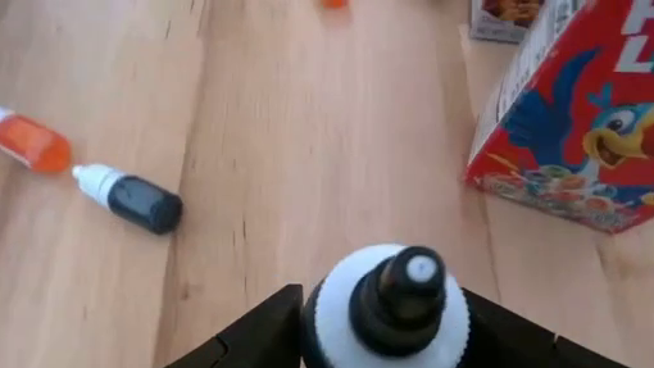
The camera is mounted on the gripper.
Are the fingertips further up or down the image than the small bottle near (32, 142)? The fingertips are further down in the image.
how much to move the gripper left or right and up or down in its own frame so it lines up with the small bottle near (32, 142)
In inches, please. Shift 5.5 inches to the left and 1.3 inches up.
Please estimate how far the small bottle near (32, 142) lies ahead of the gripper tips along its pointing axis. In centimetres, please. Something like 7.9 centimetres.
